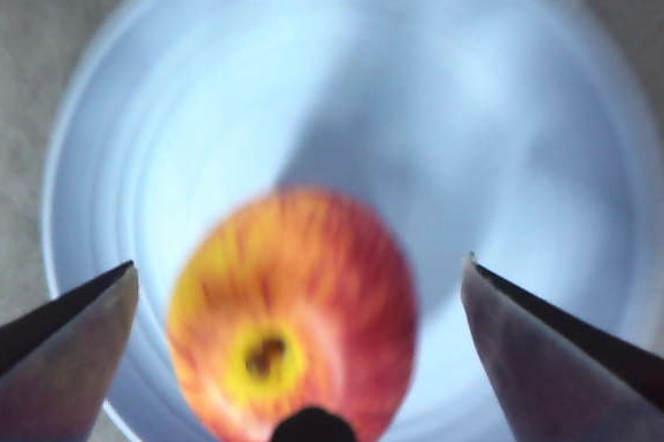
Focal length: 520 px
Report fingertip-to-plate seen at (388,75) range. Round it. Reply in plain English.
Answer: From the end effector fingertips to the plate seen at (388,75) it is 8 cm.
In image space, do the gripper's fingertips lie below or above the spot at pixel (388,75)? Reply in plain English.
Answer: In the picture, the gripper's fingertips are below the spot at pixel (388,75).
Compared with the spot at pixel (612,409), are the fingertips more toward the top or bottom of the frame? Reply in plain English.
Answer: The fingertips are nearer the top of the frame than the spot at pixel (612,409).
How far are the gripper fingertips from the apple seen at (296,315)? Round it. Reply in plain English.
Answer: The apple seen at (296,315) sits 1 cm from the gripper's fingertips.
